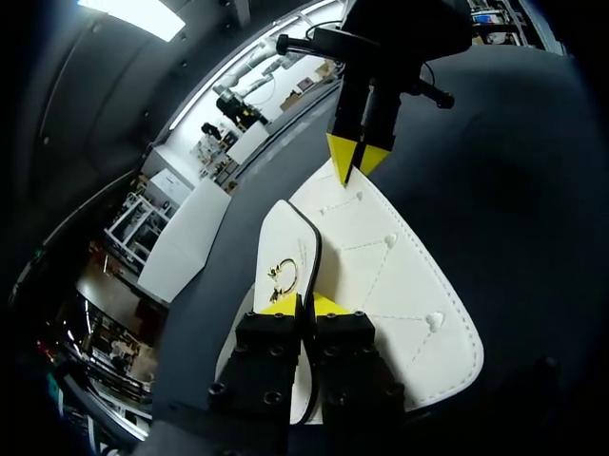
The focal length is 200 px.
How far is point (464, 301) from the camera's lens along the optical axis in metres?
0.086

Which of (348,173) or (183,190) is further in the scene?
(183,190)

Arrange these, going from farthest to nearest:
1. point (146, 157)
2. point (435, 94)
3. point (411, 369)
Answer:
point (146, 157) → point (435, 94) → point (411, 369)

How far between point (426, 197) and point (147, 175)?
595.2cm

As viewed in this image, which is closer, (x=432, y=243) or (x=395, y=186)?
(x=432, y=243)

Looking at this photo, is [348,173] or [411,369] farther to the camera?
[348,173]

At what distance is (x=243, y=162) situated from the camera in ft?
4.563

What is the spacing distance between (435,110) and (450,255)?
0.232m

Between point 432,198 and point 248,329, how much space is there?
0.167 m

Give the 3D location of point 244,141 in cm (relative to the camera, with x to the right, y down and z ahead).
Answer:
(-46.0, -65.4, 139.9)

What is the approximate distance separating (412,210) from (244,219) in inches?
15.70

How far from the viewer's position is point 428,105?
22.8 cm

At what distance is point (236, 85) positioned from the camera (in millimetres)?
1212

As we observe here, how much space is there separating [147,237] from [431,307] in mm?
3931

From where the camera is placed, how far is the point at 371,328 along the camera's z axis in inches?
2.89

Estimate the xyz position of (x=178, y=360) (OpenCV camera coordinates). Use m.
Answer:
(-0.253, 0.271, 0.278)

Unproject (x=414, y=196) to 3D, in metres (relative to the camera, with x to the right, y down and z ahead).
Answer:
(0.101, -0.028, 0.164)

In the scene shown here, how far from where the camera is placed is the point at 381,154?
0.141 meters

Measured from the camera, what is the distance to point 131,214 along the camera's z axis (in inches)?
109.68

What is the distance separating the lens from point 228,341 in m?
0.214

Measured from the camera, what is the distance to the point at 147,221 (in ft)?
9.988

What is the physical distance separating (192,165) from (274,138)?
4793 mm

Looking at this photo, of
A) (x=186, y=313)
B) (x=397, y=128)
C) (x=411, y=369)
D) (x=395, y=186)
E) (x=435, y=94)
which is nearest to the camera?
(x=411, y=369)
